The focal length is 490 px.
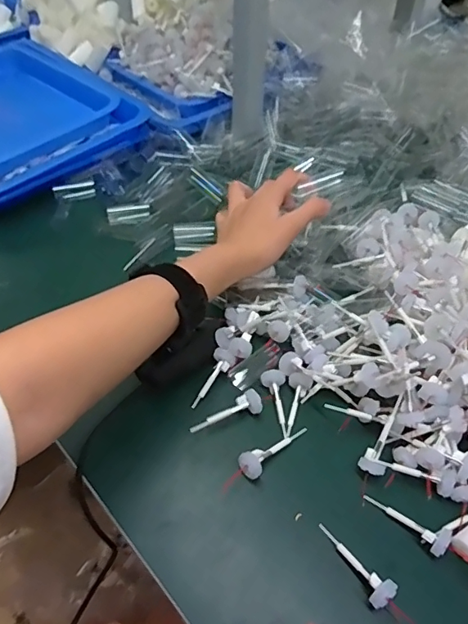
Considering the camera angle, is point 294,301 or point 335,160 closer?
point 294,301

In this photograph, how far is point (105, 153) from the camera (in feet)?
2.134

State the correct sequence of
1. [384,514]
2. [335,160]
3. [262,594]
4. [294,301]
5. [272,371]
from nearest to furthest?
1. [262,594]
2. [384,514]
3. [272,371]
4. [294,301]
5. [335,160]

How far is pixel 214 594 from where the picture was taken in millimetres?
311

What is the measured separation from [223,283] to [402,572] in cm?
26.8

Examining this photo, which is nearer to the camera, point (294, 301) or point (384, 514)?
point (384, 514)

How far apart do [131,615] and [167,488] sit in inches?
8.74

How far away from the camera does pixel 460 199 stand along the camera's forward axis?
58.2 centimetres

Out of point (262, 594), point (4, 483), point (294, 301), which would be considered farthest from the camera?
point (294, 301)

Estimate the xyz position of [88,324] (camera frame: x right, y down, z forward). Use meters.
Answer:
(-0.092, 0.010, 0.315)

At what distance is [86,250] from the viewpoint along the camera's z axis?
0.596 metres

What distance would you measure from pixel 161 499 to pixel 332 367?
0.580 ft

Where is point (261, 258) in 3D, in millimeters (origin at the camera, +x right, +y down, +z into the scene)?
(26, -46, 459)

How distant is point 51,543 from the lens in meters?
0.683

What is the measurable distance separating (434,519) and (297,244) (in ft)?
0.973

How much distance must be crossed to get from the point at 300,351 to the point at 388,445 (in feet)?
0.363

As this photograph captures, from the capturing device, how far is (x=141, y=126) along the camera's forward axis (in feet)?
2.210

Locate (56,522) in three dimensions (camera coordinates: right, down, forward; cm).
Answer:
(-26.3, 31.3, 69.0)

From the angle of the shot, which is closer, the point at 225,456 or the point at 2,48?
the point at 225,456

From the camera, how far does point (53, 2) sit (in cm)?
88.8

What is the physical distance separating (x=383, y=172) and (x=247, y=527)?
46.9 centimetres

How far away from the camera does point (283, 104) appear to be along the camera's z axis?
2.406 feet

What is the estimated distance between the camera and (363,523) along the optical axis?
0.343 metres
